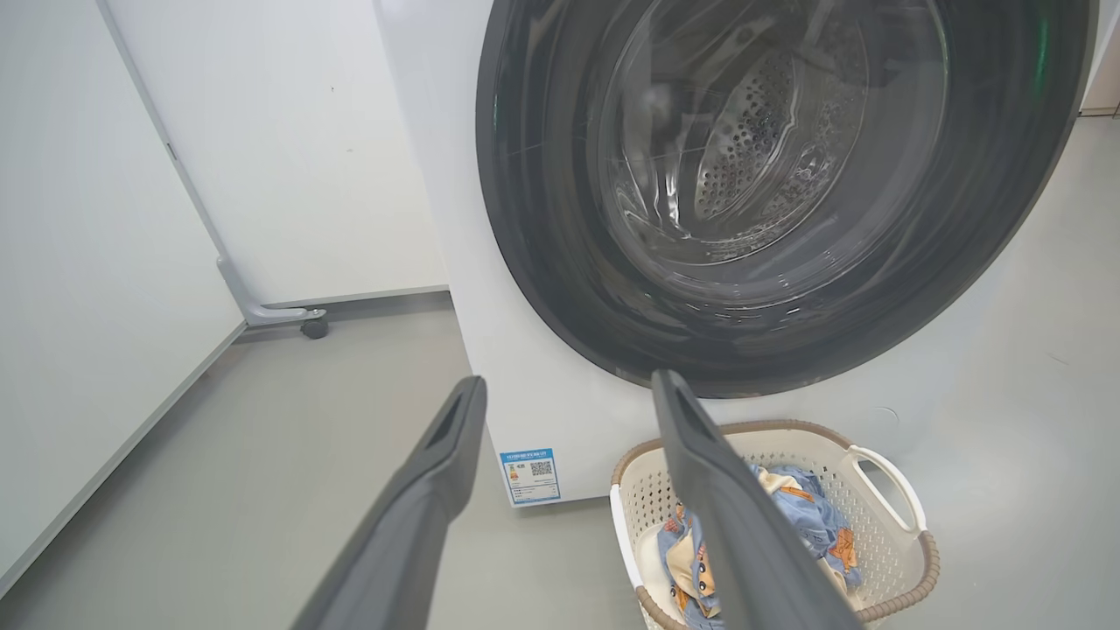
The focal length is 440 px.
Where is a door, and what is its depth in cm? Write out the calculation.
Location: (542, 263)
Edges: (485, 199), (1037, 199)
Size in pixels = 1037 - 485 = 552 px
Actual size ≈ 46.0 cm
Distance from the camera = focal length * actual size / size in pixels = 440 * 46.0 / 552 = 36.7 cm
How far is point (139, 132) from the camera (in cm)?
76.1
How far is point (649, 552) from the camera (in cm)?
53.0
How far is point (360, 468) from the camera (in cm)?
70.8
